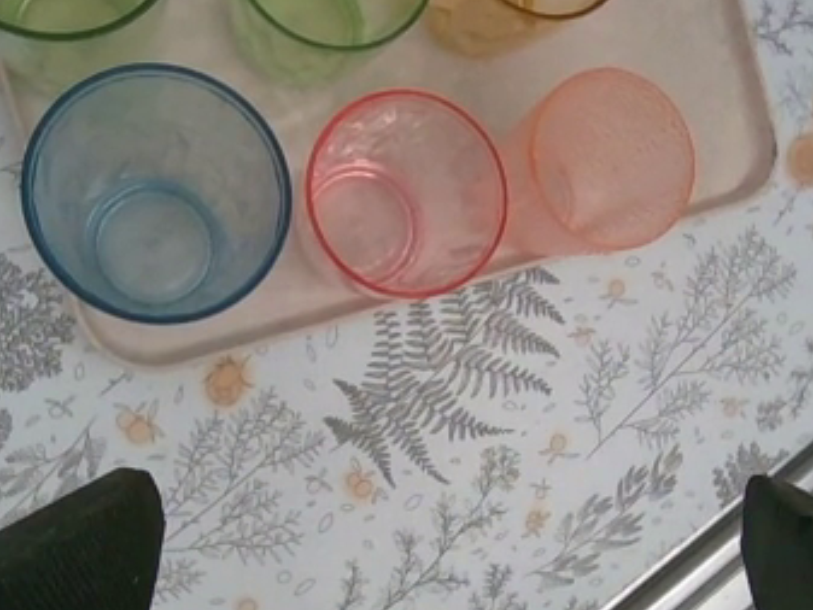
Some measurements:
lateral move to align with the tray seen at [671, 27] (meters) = right: 0.121
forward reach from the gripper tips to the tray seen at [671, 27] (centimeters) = 39.7
